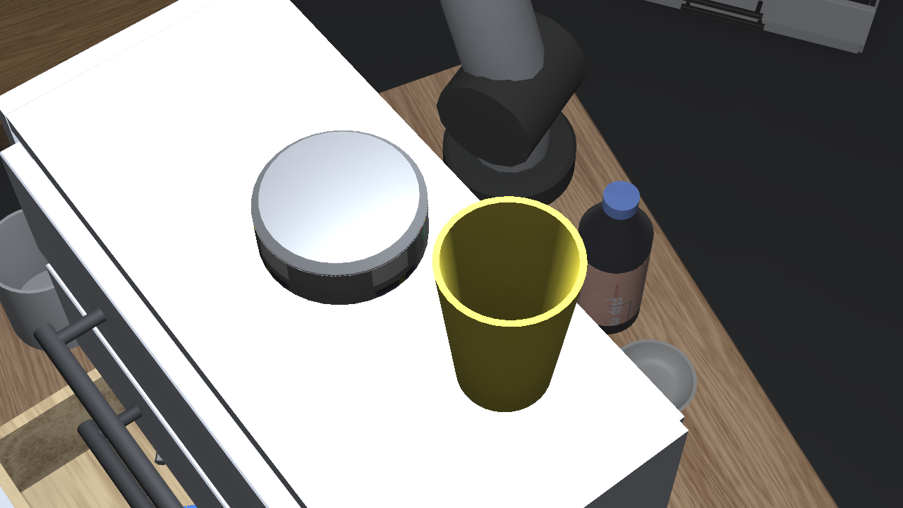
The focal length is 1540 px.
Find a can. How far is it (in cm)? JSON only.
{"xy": [341, 216], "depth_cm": 72.9}
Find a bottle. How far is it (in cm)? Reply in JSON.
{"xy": [615, 257], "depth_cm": 128.3}
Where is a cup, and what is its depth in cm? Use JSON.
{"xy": [507, 282], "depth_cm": 70.4}
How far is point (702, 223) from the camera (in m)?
2.575
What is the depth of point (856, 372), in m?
2.420
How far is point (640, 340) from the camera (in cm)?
136.1
